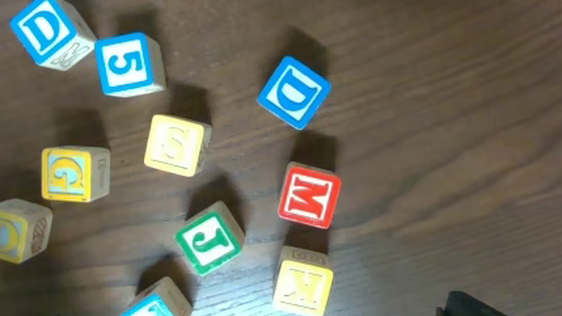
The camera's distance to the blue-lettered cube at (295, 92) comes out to 0.23 meters.
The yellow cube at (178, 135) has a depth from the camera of 0.24 meters.
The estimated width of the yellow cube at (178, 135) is 0.03 meters.
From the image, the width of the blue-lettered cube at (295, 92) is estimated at 0.03 meters.
